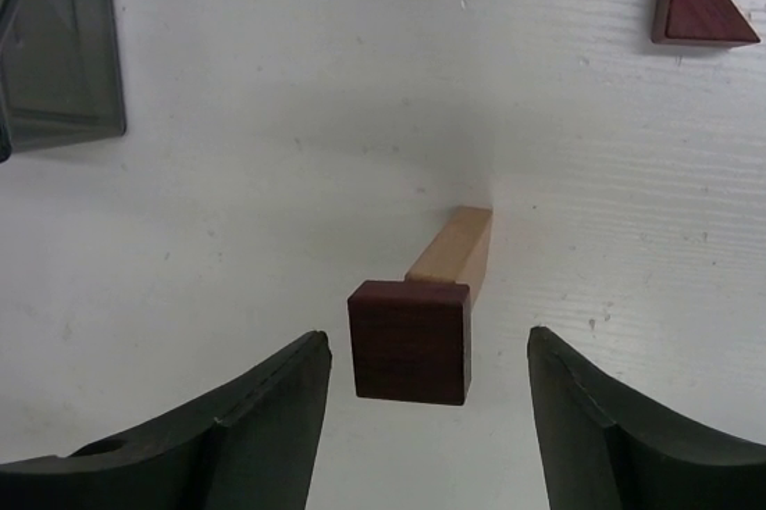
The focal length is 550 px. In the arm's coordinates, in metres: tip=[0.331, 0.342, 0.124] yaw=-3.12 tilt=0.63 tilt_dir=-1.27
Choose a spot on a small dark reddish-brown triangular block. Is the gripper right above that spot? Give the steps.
Small dark reddish-brown triangular block: at (697, 14)
Spot straight below the gripper: (428, 340)
Offset right in the image ≈ 0.074 m
Offset up in the image ≈ 0.088 m
Image right, in the arm's axes = (cos(yaw), sin(yaw)) = (cos(-3.12), sin(-3.12)) = (-1.000, -0.022)
Image up, in the arm's axes = (-sin(yaw), cos(yaw)) = (0.022, -1.000)
Move = offset right × image right + offset up × image up = 0.074 × (-1.000, -0.022) + 0.088 × (0.022, -1.000) = (-0.072, -0.090) m
Goal = tip + move = (0.331, 0.342) + (-0.072, -0.090) = (0.259, 0.252) m
Distance to move = √((-0.072)² + (-0.090)²) = 0.115 m
Lined up (within 0.02 m)? 0.115 ≥ 0.02, so no
